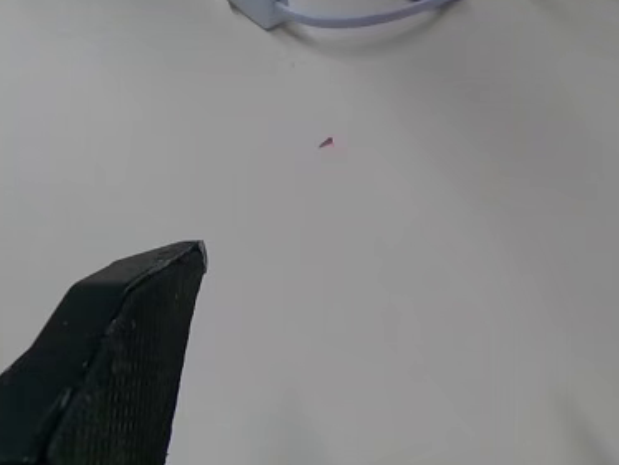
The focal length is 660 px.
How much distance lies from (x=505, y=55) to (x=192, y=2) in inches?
5.66

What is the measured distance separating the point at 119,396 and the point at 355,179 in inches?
6.85

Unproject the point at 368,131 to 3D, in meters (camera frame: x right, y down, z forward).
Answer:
(0.023, -0.040, 0.253)

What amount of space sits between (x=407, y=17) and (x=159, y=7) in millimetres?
113

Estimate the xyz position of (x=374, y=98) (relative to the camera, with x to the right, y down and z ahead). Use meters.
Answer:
(0.027, -0.055, 0.264)

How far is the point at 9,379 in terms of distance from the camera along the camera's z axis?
2.62 inches

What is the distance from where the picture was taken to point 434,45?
0.927 ft

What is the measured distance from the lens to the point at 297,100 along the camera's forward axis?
263 mm

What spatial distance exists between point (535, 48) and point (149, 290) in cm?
24.9

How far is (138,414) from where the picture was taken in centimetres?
7.8

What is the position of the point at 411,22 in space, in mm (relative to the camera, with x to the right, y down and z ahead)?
(47, -96, 292)

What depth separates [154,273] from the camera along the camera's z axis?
0.278ft

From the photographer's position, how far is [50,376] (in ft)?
0.216

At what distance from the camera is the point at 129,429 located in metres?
0.075

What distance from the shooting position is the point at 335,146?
248 mm

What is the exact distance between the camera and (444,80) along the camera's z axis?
0.270m
